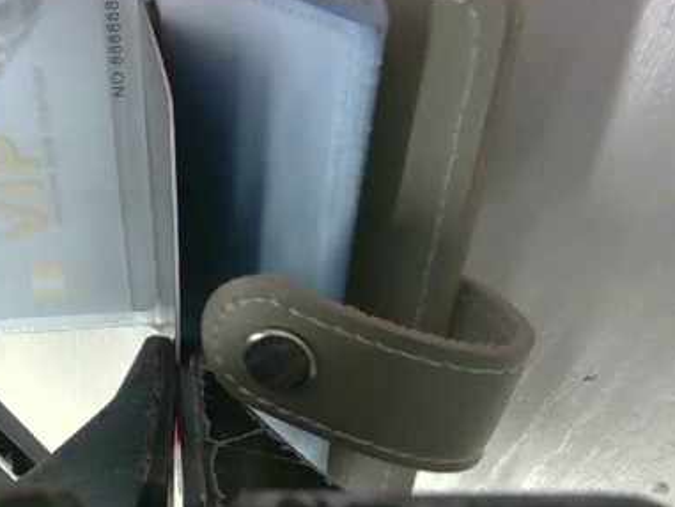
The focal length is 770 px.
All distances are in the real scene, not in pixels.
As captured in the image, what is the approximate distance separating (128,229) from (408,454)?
0.284ft

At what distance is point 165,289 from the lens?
0.568 feet

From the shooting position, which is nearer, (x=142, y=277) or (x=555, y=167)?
(x=555, y=167)

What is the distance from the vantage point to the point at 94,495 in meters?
0.071

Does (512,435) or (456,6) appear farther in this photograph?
(512,435)

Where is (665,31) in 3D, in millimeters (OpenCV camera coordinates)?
(40, -28, 105)

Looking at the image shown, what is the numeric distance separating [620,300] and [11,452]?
0.894 ft

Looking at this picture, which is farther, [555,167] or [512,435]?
[512,435]

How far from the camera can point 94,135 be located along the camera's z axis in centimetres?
15.3

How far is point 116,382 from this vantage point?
0.744 ft

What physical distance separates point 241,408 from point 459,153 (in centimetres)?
4.6

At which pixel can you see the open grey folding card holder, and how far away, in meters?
[440, 101], 0.109 meters

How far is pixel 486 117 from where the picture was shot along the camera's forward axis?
107 mm

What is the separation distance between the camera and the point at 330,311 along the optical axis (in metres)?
0.106

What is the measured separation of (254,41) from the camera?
12.2cm

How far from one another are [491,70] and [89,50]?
0.080m

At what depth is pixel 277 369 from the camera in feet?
0.357

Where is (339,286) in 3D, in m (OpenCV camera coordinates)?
(0.000, 0.005, 0.124)
